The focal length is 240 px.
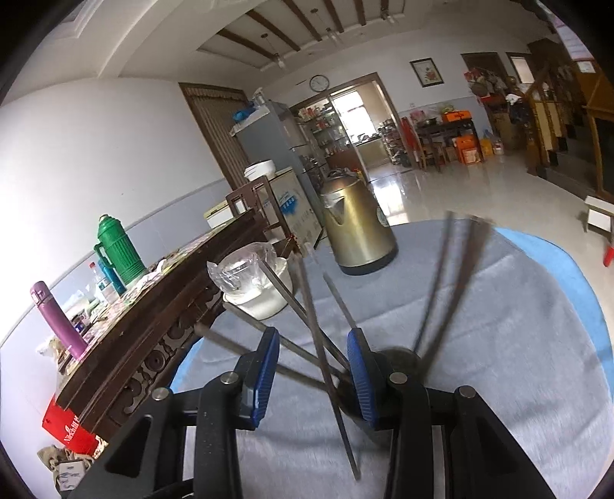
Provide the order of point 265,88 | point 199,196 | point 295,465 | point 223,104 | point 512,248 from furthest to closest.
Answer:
1. point 265,88
2. point 223,104
3. point 199,196
4. point 512,248
5. point 295,465

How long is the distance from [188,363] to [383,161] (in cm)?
479.5

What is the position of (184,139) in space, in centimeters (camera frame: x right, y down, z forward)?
(-127.3, -132.6, 185.7)

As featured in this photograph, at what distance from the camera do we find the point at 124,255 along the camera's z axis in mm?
720

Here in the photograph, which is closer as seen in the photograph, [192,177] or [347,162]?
[192,177]

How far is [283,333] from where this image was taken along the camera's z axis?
47.2 cm

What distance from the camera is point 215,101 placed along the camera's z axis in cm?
236.6

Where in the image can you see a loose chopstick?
[319, 343]

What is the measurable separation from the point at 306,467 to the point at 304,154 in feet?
10.398

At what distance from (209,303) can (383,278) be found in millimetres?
515

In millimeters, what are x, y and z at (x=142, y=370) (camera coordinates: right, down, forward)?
(-414, 246, 433)

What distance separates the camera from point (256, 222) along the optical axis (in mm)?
979

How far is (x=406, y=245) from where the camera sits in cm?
54.6

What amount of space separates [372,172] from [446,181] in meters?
1.990

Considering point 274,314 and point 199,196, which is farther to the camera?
point 199,196

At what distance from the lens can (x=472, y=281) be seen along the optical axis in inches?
13.45

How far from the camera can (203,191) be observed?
79.94 inches

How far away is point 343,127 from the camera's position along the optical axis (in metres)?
3.797
